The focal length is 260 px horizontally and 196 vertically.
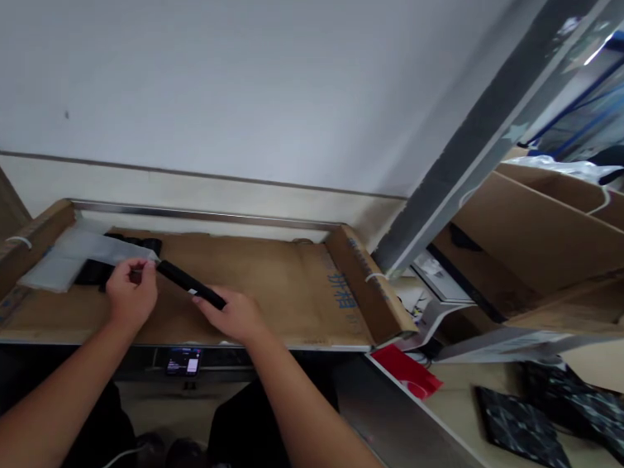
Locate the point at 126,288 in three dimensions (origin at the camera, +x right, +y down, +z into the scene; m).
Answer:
(-0.264, 0.104, 0.320)

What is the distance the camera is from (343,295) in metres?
0.55

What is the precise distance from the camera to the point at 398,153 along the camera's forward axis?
1.892ft

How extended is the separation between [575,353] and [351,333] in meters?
1.63

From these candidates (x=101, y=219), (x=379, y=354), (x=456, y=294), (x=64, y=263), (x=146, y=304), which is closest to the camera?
(x=146, y=304)

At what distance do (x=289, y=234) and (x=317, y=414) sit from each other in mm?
481

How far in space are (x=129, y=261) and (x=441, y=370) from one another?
4.678 ft

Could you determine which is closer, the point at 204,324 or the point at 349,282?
the point at 204,324

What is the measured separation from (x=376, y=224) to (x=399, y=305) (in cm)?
33.2

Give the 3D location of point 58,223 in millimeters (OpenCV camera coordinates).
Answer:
(-469, -27, 388)

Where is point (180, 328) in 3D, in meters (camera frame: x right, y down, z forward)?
(-0.210, 0.203, 0.377)

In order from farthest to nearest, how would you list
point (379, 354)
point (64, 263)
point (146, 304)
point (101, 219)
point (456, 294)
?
point (379, 354) > point (456, 294) > point (101, 219) > point (64, 263) > point (146, 304)

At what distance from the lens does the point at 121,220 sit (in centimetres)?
53.4

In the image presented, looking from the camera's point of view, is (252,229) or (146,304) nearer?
(146,304)

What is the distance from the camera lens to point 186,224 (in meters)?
0.59

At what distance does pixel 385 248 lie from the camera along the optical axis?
56.7cm

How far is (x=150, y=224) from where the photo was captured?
1.821 ft

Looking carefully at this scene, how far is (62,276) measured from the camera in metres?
0.34

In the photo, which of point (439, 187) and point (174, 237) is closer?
point (439, 187)

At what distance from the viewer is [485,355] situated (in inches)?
53.25

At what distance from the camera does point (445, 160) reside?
480 millimetres

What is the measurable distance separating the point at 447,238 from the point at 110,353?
2.378ft

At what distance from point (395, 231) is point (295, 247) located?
0.755 ft
